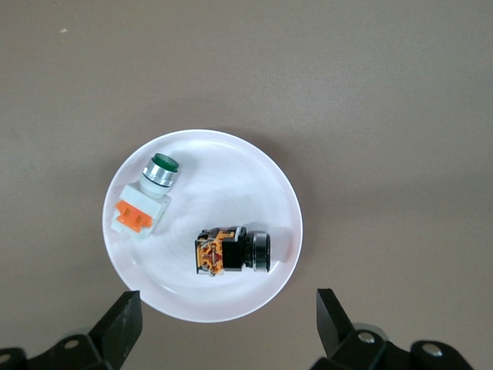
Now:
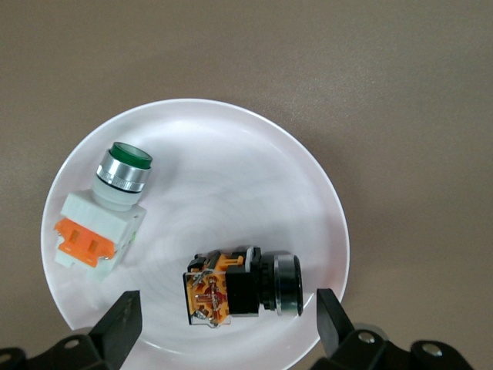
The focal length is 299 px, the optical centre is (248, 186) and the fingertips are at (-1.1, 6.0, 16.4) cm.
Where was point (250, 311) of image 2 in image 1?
[236, 267]
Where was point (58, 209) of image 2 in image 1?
[117, 194]
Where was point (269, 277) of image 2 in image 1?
[249, 246]
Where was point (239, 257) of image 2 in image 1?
[231, 232]
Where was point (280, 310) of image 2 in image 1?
[255, 267]
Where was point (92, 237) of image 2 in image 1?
[138, 213]
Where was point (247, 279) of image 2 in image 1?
[235, 246]
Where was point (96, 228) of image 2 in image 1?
[141, 208]
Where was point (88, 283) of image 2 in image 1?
[130, 244]
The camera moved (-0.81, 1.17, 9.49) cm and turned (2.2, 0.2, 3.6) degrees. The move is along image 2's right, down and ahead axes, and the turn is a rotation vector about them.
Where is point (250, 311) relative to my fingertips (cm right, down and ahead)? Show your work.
Same point in image 1: (236, 267)
Lens distortion: small
With the camera's turn undone = (236, 267) rotated by (-2.2, -0.2, -3.6) degrees = (240, 280)
Parallax in y = 280 − 311 = -31 px
Pixels from centre = 280 − 186 = 94 px
Depth = (focal length × move down − pixels from centre × move ahead) ÷ parallax = (299 × 1.17 − 94 × 9.49) ÷ (-31) = (349.83 − 892.06) ÷ (-31) = -542.23 ÷ (-31) = 17.5 cm
Right of the camera = (x − centre x) × depth ÷ focal length = (250 − 248) × 17.5 ÷ 299 = 0.1 cm
Down from the camera = (y − centre y) × depth ÷ focal length = (311 − 186) × 17.5 ÷ 299 = 7.3 cm
Offset = (right, down, depth) − fingertips = (0.1, 7.3, 17.5) − (-1.1, 6.0, 16.4) = (1.2, 1.3, 1.1) cm
If I closed now, would that point be between the fingertips? maybe
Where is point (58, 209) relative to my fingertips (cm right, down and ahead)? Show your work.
Same point in image 1: (117, 194)
Lens distortion: small
With the camera's turn undone = (117, 194) rotated by (-2.2, -0.2, -3.6) degrees = (117, 214)
Parallax in x = 117 − 58 = 59 px
Pixels from centre = 117 − 248 = -131 px
Depth = (focal length × move right − pixels from centre × move ahead) ÷ parallax = (299 × (-0.81) − (-131) × 9.49) ÷ 59 = (-242.19 − (-1243.19)) ÷ 59 = 1001 ÷ 59 = 17.0 cm
Right of the camera ≈ -11.0 cm
Down from the camera ≈ 1.3 cm
Offset = (right, down, depth) − fingertips = (-11.0, 1.3, 17.0) − (-1.1, 6.0, 16.4) = (-9.9, -4.7, 0.6) cm
If I closed now, would that point be between the fingertips? no
